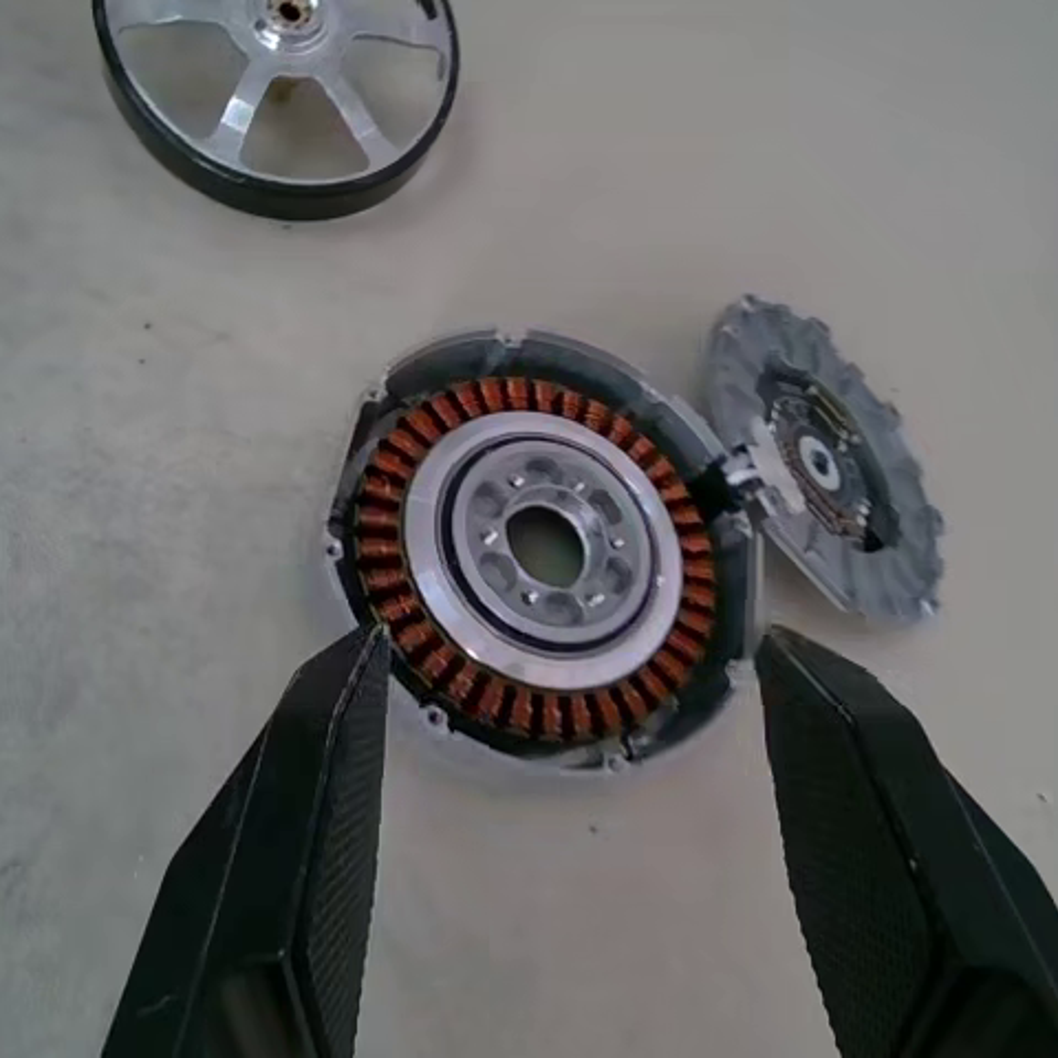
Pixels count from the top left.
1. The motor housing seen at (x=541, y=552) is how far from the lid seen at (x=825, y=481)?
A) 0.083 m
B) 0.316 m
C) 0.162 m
A
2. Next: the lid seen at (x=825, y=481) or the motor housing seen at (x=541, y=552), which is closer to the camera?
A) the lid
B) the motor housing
B
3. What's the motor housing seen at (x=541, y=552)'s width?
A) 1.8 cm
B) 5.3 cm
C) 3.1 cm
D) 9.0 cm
D
